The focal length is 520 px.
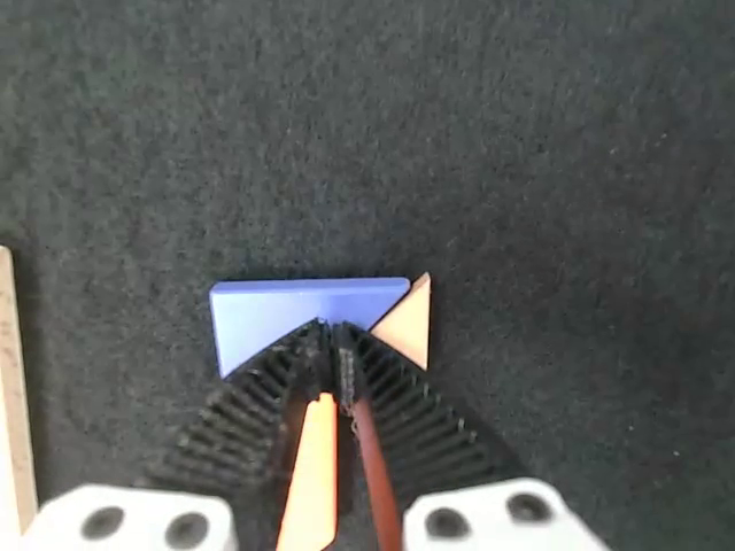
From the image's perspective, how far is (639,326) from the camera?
0.437 ft

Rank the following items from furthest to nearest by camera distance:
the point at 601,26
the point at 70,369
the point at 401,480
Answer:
1. the point at 70,369
2. the point at 601,26
3. the point at 401,480

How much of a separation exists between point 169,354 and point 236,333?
0.077ft

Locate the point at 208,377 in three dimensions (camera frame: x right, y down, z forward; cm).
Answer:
(-4.1, 2.9, 13.9)

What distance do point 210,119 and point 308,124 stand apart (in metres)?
0.023

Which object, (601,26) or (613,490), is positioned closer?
(601,26)

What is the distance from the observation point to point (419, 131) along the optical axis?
0.396ft

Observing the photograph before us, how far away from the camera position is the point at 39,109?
0.121 meters

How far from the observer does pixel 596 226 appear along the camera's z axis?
0.126 m

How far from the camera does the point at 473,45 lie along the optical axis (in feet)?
0.379

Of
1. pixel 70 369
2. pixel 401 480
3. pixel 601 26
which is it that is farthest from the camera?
pixel 70 369

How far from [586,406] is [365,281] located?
69 mm

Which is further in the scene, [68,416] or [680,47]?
[68,416]

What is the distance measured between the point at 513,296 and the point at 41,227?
0.118 metres

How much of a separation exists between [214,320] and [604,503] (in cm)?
12.0

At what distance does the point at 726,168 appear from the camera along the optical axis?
0.401 feet

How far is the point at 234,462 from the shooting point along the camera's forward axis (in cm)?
8.6

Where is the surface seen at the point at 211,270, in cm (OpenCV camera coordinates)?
(-3.7, 0.1, 13.1)

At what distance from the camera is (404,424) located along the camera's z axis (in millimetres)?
95

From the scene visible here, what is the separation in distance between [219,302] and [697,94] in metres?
0.120

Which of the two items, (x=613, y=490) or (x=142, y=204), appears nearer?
(x=142, y=204)

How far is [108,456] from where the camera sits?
0.481 feet

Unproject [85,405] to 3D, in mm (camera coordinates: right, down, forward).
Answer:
(-75, 37, 142)
